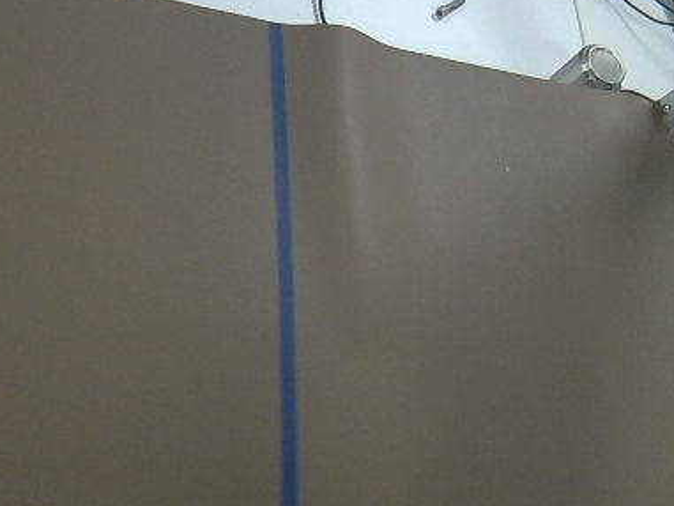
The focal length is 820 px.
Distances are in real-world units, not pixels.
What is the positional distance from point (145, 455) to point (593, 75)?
60.3 centimetres

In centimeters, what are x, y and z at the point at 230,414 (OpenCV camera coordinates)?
(-6.3, 9.6, 48.3)

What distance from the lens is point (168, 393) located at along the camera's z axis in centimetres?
47.2

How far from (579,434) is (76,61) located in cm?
42.7

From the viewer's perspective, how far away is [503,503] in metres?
0.539

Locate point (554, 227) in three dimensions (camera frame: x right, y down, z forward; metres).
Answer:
(0.171, -0.020, 0.654)

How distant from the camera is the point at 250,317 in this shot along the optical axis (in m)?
0.513

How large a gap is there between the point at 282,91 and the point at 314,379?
211 millimetres

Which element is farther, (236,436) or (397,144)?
(397,144)

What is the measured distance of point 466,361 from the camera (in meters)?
0.569

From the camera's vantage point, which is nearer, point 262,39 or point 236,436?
point 236,436

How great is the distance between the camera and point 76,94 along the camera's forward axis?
0.522 metres

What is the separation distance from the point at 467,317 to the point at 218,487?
0.220 m

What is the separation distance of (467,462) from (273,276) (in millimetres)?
177

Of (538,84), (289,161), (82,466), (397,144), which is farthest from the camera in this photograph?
(538,84)

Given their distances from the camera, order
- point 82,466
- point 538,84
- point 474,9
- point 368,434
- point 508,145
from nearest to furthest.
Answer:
point 82,466
point 368,434
point 508,145
point 538,84
point 474,9

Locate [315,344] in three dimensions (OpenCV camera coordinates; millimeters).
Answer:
(-14, 58, 525)

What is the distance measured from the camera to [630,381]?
626 millimetres

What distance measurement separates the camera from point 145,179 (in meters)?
0.520

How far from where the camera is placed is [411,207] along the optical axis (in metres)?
0.601

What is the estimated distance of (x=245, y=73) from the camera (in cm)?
58.3

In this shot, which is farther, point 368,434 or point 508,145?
point 508,145

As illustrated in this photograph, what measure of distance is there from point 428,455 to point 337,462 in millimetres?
66
